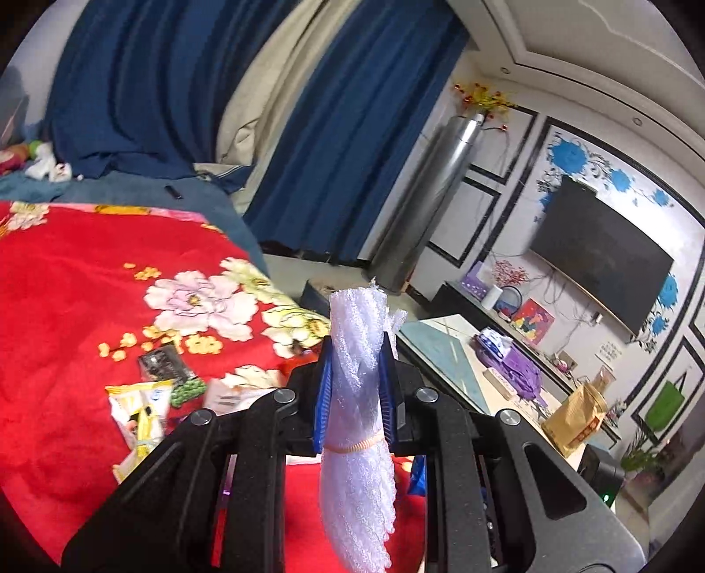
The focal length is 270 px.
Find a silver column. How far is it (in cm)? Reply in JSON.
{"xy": [417, 207], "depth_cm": 231.0}
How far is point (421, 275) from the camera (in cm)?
269.1
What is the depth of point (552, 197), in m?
1.808
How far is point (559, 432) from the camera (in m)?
0.652
